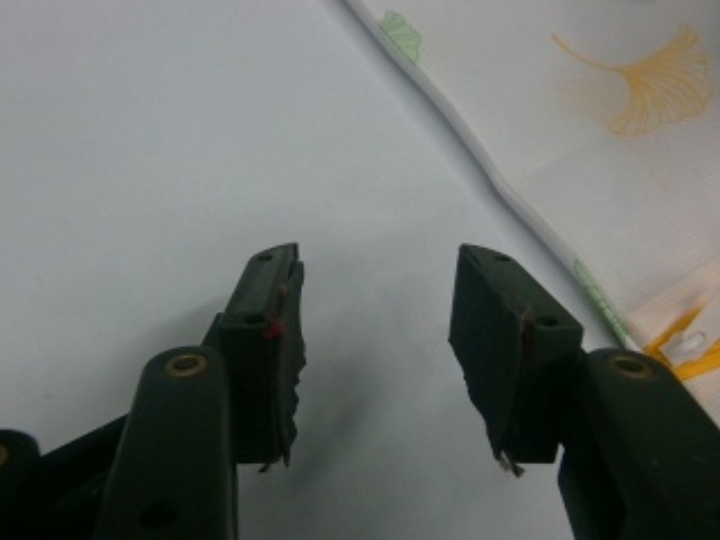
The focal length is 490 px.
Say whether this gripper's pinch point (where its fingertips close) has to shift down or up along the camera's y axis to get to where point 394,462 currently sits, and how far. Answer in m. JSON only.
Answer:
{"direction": "down", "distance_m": 0.047}

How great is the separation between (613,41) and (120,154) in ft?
0.66

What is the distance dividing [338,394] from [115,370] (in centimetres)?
5.9

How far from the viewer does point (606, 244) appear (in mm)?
164

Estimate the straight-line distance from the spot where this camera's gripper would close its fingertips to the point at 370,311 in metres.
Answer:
0.03

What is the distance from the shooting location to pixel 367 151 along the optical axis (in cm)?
16.8

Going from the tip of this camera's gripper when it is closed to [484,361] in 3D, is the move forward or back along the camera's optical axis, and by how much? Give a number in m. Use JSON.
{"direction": "back", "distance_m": 0.024}

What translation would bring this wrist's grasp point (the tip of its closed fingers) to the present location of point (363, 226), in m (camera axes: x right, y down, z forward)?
(-0.003, -0.016, 0.043)

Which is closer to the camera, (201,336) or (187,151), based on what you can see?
(201,336)

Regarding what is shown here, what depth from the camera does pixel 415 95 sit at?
183mm

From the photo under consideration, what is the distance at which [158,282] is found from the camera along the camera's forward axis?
0.451 ft

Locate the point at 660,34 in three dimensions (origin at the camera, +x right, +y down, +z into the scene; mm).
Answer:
(130, -102, 217)

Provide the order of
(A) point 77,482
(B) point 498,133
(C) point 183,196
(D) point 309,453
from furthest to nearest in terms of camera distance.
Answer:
(B) point 498,133, (C) point 183,196, (D) point 309,453, (A) point 77,482

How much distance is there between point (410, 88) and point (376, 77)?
0.01 metres

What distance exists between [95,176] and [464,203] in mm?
119

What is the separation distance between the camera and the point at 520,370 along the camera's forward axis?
76 mm

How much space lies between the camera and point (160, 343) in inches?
5.12

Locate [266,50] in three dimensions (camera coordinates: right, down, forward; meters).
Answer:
(-0.036, -0.083, 0.184)

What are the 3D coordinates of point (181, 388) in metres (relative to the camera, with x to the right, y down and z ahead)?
(-0.024, 0.016, 0.065)

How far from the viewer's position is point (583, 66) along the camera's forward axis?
0.664ft

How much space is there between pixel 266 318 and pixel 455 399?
7.6 centimetres

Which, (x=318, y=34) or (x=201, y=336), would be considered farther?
(x=318, y=34)

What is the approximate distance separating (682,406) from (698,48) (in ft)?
0.71

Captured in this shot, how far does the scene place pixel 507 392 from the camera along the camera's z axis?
7.9 cm

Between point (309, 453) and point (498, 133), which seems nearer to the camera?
point (309, 453)

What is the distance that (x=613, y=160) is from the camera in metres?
0.18

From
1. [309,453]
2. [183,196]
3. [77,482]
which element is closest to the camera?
[77,482]
